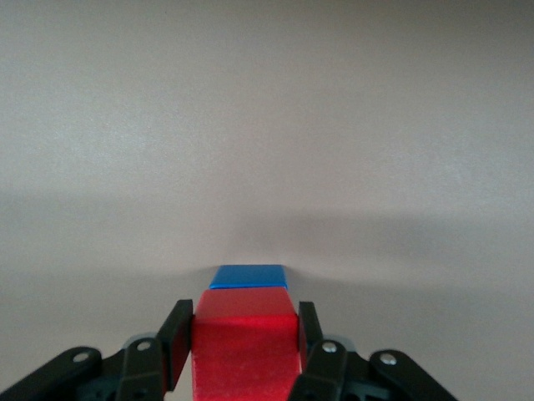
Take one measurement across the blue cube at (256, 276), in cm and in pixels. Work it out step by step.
Real span ≈ 4.8 cm
Edges: (214, 276), (285, 276)
Span in pixels = 285 - 214 = 71 px
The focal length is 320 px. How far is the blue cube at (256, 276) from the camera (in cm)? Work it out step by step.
Distance = focal length · real span / span in pixels = 320 · 4.8 / 71 = 21.6 cm
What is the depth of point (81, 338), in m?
0.242
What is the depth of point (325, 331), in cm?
24.5
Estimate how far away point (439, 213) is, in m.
0.242
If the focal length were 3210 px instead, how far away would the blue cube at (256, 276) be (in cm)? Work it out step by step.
Distance = focal length · real span / span in pixels = 3210 · 4.8 / 71 = 217.0 cm
